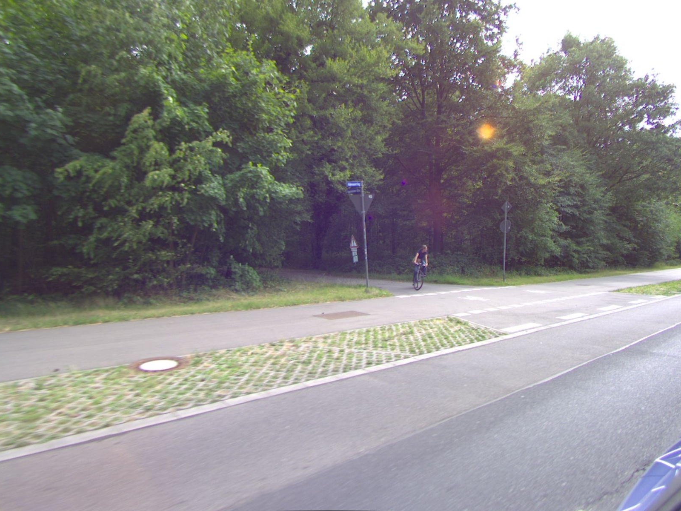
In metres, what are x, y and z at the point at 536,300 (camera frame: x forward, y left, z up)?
(12.93, -5.91, -1.31)

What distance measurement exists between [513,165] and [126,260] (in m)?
18.6

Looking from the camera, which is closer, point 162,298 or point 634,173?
point 162,298

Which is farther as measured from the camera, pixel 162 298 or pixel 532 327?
pixel 162 298

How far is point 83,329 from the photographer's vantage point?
7.35m

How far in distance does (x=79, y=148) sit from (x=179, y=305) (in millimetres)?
4441

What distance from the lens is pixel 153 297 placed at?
34.3ft

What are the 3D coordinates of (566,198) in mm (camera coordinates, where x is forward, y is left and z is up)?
(26802, -14179, 3449)

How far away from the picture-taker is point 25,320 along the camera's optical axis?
7876 millimetres

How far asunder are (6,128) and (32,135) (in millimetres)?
2500

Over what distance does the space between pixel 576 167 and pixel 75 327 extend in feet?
94.6

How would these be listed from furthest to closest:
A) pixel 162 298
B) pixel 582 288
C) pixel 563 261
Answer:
pixel 563 261, pixel 582 288, pixel 162 298

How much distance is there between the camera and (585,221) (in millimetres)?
28440

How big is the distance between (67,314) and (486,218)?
68.1 feet

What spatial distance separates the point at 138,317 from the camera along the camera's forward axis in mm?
8527

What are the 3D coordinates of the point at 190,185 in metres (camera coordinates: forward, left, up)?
(10.03, 3.61, 1.61)

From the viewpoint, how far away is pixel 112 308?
9.29 meters

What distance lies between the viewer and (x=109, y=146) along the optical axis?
11.1 meters

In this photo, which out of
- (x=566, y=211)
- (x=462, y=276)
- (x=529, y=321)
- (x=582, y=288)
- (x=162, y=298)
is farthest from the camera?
(x=566, y=211)

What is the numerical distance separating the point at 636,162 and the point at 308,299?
106 ft

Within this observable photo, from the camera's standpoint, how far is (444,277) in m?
20.0

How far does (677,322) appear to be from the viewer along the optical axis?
368 inches
